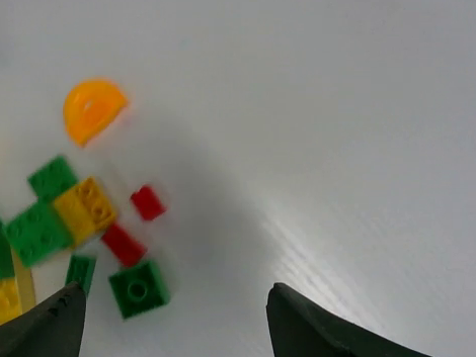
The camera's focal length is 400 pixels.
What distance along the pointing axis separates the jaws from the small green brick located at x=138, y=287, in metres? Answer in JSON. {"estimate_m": 0.068}
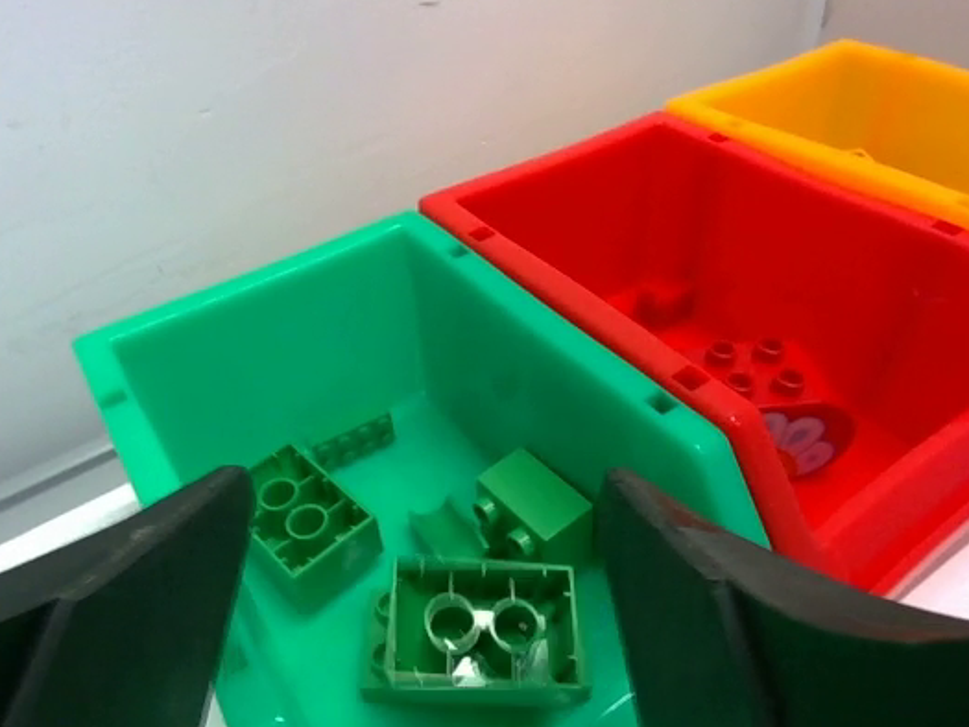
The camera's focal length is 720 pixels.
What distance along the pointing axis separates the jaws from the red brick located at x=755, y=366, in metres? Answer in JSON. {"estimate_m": 0.077}
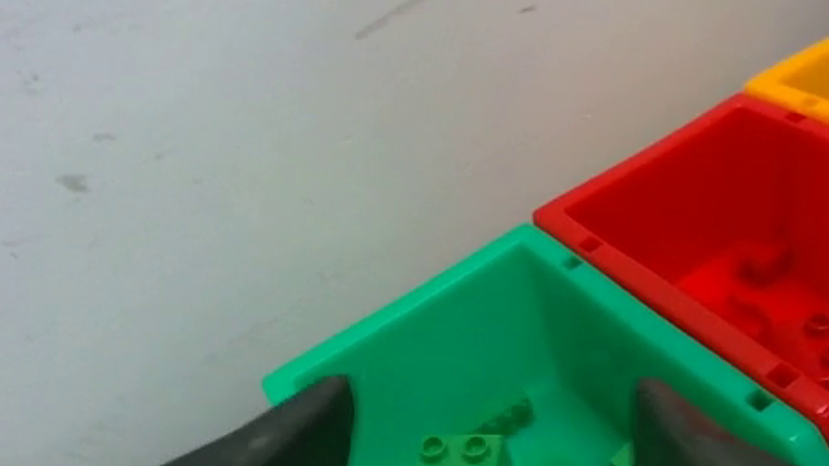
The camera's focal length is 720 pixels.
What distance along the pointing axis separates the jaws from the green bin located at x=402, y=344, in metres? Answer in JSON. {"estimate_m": 0.077}
